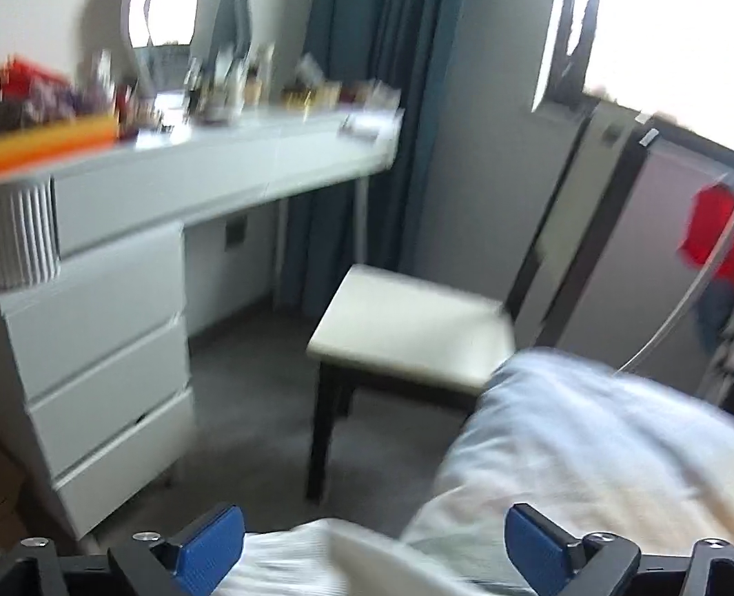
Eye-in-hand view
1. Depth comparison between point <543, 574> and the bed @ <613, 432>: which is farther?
the bed @ <613, 432>
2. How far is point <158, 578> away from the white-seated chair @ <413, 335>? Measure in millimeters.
930 mm
